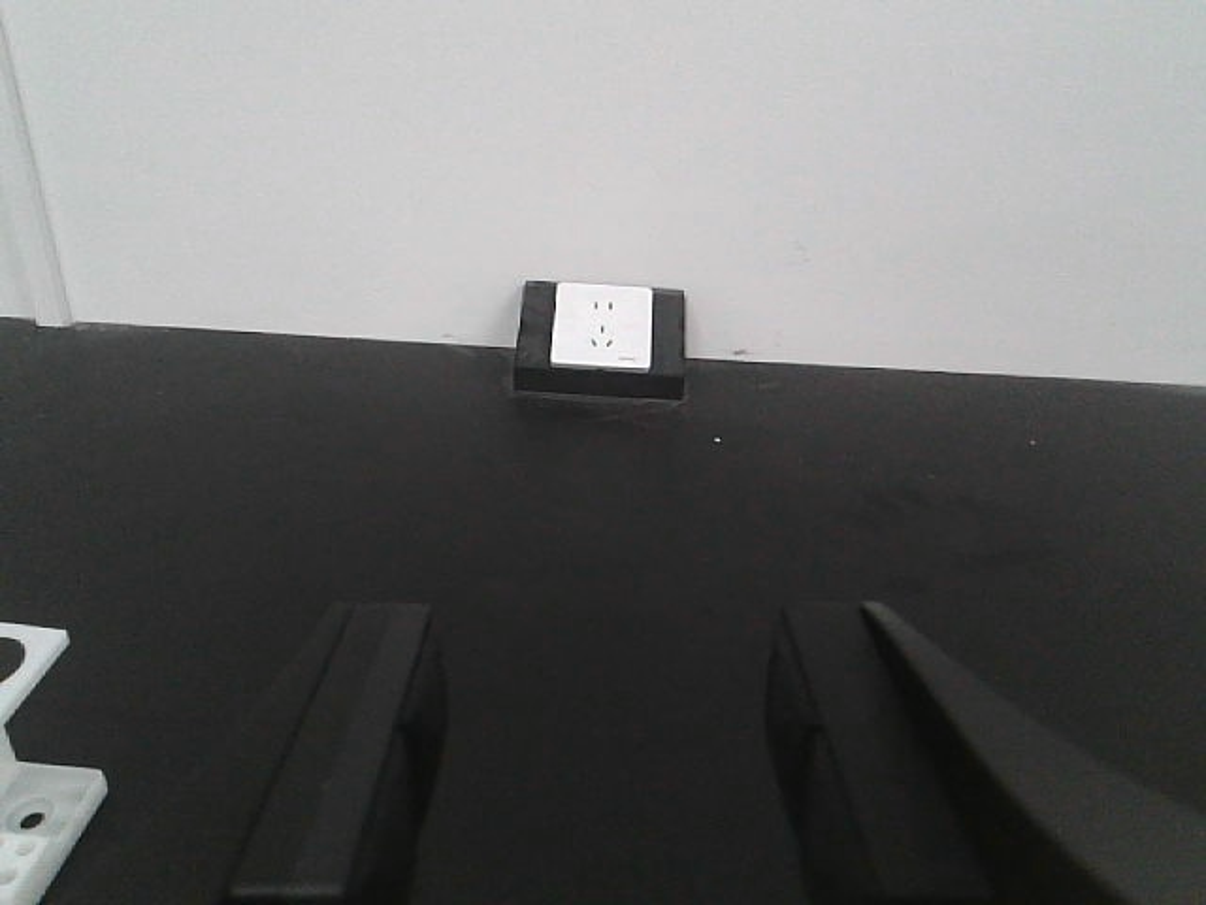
> Width of the wall socket box near (592, 338) please. (in cm)
The span of the wall socket box near (592, 338) from edge to edge is 14.3 centimetres.
